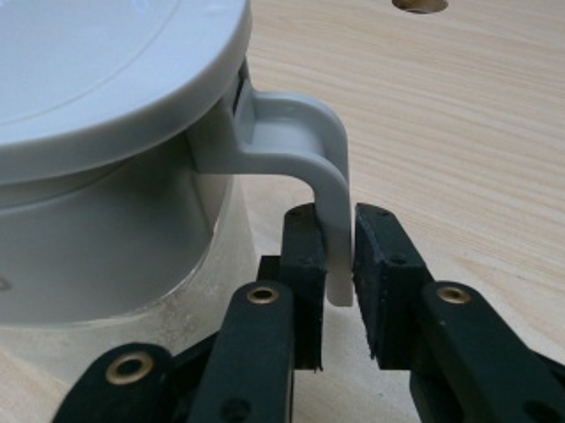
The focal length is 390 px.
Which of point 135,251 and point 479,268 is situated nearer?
point 135,251

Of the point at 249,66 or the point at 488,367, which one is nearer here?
the point at 488,367

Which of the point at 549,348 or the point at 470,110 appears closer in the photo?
the point at 549,348

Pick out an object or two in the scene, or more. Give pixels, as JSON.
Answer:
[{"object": "curved grey handle", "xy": [318, 133]}]

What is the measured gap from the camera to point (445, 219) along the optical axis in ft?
0.59

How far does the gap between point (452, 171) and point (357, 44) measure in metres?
0.15

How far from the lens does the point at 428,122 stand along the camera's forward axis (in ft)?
0.74

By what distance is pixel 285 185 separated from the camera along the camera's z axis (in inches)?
7.90

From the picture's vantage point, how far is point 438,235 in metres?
0.17

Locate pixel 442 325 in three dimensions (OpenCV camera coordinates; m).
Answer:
(0.026, 0.019, 0.062)

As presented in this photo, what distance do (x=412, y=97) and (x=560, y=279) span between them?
5.52 inches

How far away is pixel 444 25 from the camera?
0.31m

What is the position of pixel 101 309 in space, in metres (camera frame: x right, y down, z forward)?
(-0.045, 0.024, 0.098)

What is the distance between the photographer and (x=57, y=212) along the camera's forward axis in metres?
0.07

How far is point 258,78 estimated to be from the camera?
271mm

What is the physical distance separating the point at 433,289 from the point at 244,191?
14.0cm

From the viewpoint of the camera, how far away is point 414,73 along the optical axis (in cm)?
26.4

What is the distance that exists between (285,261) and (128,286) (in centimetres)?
4.4
